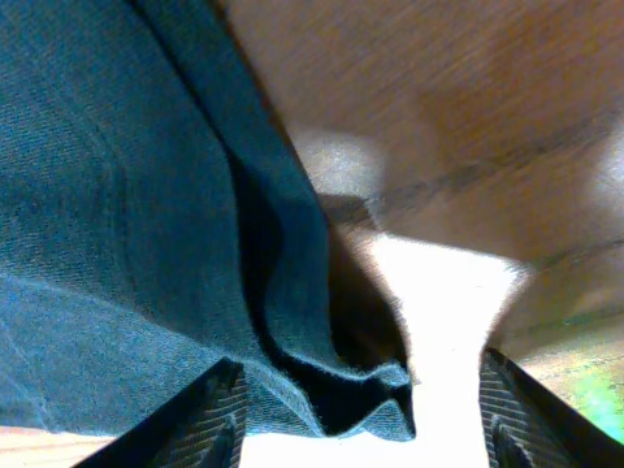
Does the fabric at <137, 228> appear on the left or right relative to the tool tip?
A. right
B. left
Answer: B
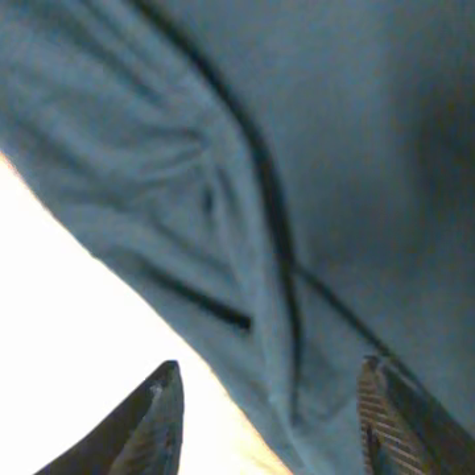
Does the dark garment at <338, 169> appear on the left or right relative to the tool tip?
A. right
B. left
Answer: A
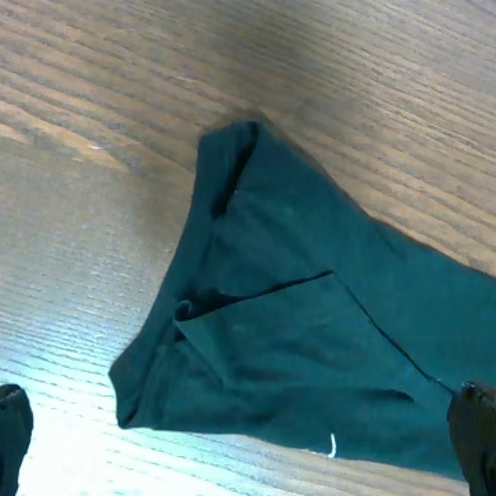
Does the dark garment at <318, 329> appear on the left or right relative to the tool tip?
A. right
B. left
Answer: A
